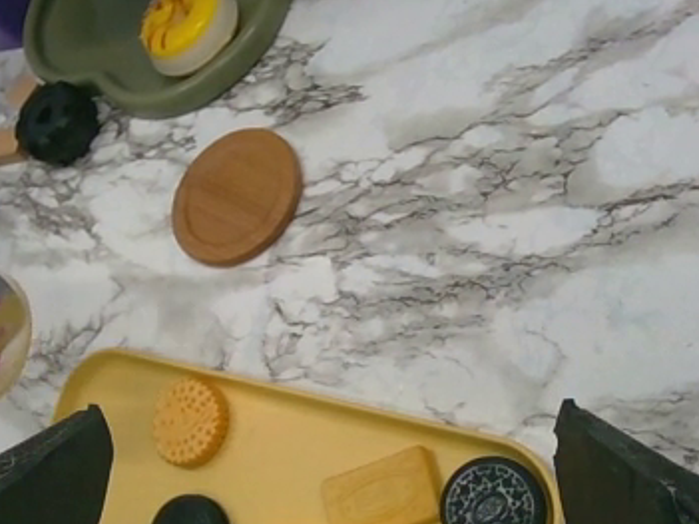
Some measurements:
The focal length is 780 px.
Quick one: depth of the point located at x=182, y=20? Give it in metres. Leave out the unit.
=> 0.520
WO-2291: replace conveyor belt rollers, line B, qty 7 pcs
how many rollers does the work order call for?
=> 7 pcs
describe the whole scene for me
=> The camera looks down at a white surface with grey marble veining, with dark gripper fingers at both lower corners. A yellow tray at the bottom holds several biscuit-like pieces, and a round brown wooden disc sits on its own further up. At the top left there's part of a green tray with a yellow and cream item on it, next to a dark knobbly object.
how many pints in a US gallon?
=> There are 8 US pints in a US gallon.
Does the camera see point x=698, y=126 at a greater distance than point x=108, y=313?
=> No
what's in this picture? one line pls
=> A gripper's view of a marble-patterned surface with a yellow tray of biscuit-like items, a round wooden disc and part of a green tray.
I need to know: is point x=202, y=441 nearer the camera than point x=226, y=172 is?
=> Yes
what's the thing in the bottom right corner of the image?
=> It's a dark gripper finger, coming in from the right edge.
Give me the depth of point x=341, y=523. Give it in metres. Leave out the unit.
=> 0.359
